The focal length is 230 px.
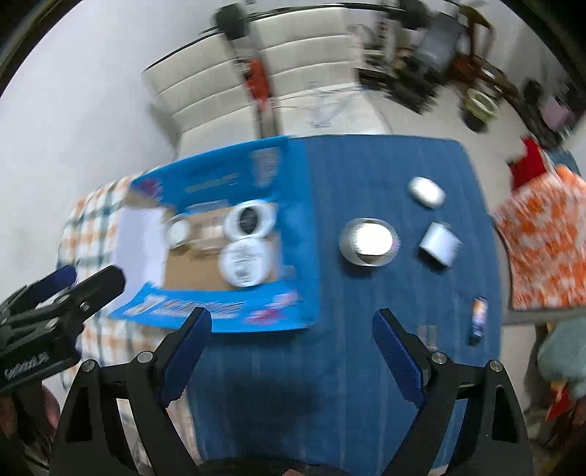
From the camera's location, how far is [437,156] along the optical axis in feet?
1.141

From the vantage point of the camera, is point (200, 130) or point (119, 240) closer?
point (119, 240)

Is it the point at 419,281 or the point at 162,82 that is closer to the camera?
the point at 419,281

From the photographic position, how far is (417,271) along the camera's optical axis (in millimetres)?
312

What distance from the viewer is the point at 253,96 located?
2.932ft

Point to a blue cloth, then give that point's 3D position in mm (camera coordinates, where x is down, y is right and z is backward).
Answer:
(366, 348), at (147, 114, -299)

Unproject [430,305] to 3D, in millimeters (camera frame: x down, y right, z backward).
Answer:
(87, 219, -295)

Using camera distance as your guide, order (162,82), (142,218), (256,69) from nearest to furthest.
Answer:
(142,218)
(162,82)
(256,69)

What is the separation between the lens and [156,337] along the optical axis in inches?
14.35

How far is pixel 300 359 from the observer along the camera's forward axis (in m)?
0.313

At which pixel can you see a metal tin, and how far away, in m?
(369, 241), 0.290 m

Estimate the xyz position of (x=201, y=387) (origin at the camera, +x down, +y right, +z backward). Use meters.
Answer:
(0.248, -0.159, -0.327)

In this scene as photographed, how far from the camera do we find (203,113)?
0.865 m

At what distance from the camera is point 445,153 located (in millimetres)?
346

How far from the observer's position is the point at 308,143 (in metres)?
0.401

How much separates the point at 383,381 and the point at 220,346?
0.269 meters

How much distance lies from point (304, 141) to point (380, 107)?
4.212 ft

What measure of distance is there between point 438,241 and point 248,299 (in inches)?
11.81

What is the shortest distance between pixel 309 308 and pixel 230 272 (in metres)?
0.146
